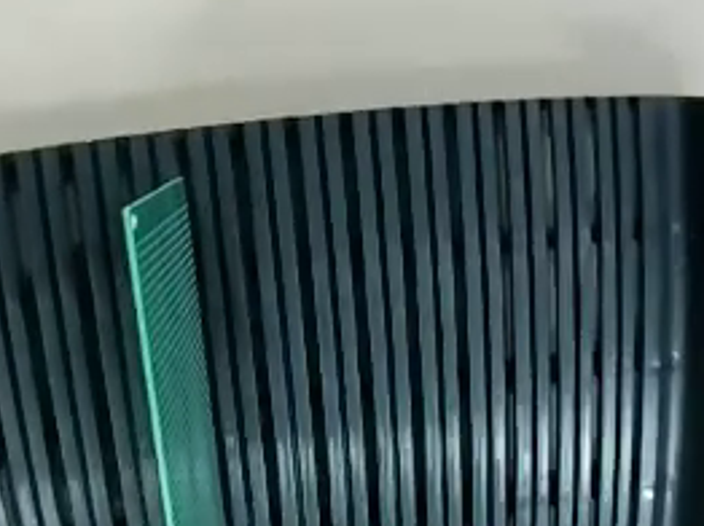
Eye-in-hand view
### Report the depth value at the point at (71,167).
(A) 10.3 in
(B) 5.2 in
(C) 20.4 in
A

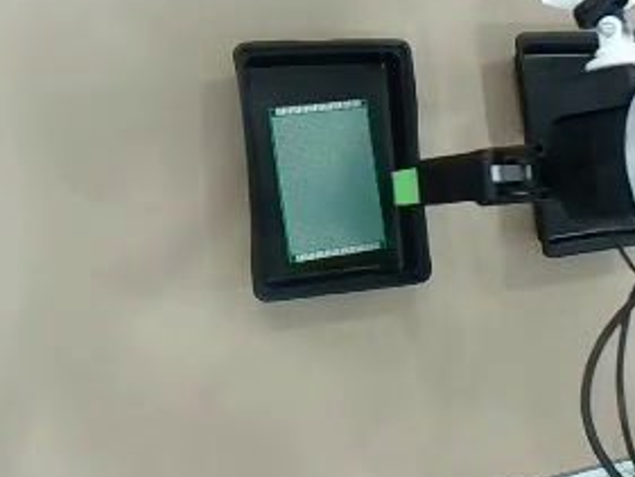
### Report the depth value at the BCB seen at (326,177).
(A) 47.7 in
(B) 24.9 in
B

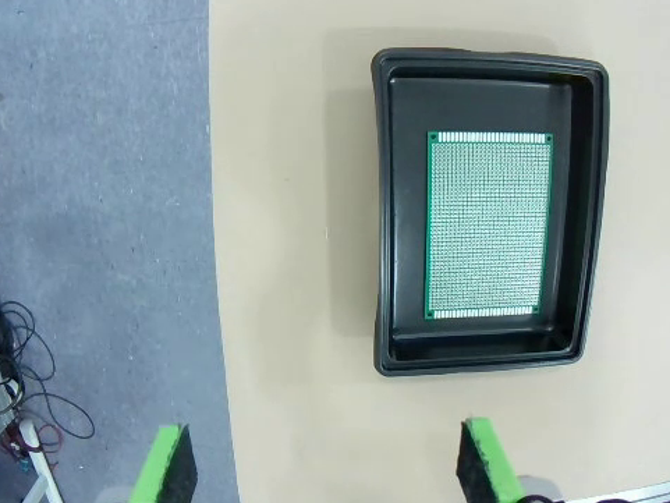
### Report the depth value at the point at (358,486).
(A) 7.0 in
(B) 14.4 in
B

